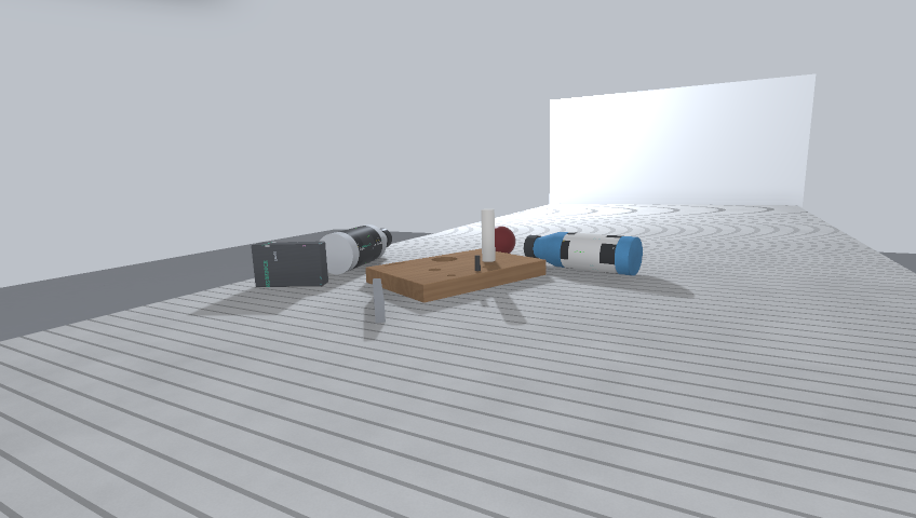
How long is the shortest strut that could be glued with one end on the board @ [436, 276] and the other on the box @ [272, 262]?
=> about 0.04 metres
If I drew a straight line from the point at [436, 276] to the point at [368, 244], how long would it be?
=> about 0.17 metres
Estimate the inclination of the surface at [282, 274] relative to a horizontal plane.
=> about 90°
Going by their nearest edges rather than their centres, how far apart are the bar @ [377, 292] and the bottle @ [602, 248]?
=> about 0.21 metres
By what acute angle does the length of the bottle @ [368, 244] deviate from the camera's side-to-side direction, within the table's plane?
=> about 73°
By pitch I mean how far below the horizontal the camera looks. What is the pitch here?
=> about 11°
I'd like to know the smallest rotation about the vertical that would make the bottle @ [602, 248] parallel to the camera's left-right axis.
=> about 40°
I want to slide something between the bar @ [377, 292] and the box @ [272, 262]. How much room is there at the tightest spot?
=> about 0.08 metres
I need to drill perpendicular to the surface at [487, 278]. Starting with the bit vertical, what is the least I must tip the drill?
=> about 90°
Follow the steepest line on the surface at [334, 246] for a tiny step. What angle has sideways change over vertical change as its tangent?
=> about 0°
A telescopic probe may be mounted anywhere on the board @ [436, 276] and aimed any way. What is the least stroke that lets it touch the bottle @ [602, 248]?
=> about 0.02 metres
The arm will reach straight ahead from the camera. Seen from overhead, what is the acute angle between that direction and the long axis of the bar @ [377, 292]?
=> about 11°
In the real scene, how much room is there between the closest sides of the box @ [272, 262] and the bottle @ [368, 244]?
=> about 0.04 metres
